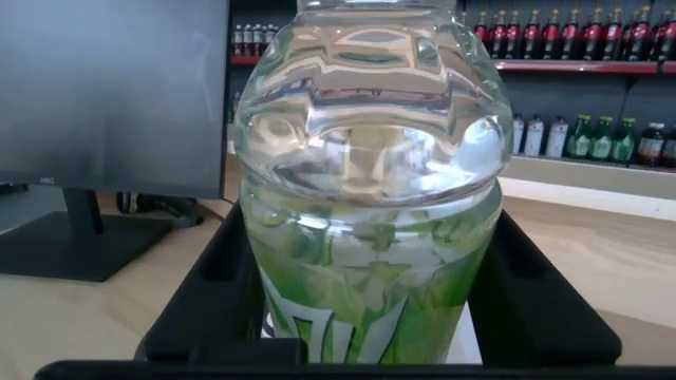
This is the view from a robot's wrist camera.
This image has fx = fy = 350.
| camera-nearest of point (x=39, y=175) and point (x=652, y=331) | point (x=652, y=331) |
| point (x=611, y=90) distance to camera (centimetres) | 142.8 |
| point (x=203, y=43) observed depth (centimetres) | 43.6 |
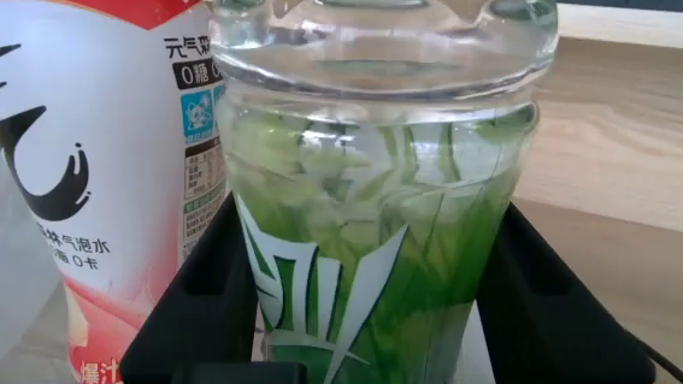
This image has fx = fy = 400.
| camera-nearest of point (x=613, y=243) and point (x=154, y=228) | point (x=154, y=228) |
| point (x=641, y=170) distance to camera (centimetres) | 34.8 |
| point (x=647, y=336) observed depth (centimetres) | 24.4 |
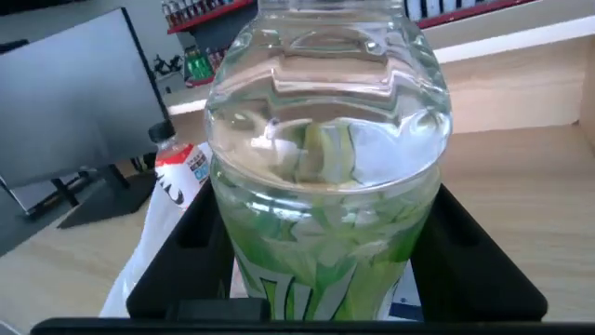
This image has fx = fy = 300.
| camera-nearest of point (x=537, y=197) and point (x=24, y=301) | point (x=537, y=197) |
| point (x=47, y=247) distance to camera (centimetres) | 69.3 |
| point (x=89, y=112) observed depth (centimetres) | 68.1 |
